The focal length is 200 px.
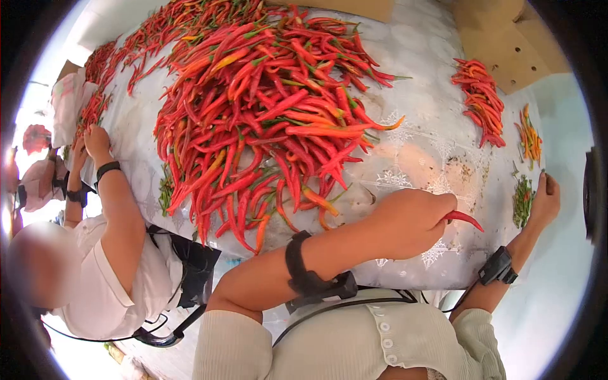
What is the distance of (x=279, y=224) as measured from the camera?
267mm

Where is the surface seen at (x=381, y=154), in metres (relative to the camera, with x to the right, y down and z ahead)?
(0.109, -0.058, 0.252)

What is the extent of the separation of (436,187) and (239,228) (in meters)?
0.29

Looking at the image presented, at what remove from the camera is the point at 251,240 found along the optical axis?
0.893 feet

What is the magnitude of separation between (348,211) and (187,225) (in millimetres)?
259

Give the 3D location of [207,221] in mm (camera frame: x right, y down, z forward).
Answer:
(-146, 38, 269)

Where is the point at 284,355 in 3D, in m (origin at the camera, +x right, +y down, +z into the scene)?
(-0.023, 0.189, 0.173)

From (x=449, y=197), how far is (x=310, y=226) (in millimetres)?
183

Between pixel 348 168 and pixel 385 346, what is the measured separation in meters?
0.23

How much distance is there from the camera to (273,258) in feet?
0.71

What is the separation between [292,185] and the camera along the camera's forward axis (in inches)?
9.79

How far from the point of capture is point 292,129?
0.689ft

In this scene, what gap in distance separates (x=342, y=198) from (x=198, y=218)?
21.9 cm

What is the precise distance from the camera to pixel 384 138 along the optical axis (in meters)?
0.25

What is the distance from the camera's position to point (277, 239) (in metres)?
0.27

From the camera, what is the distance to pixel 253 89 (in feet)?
0.66

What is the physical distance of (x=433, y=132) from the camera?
0.795 feet
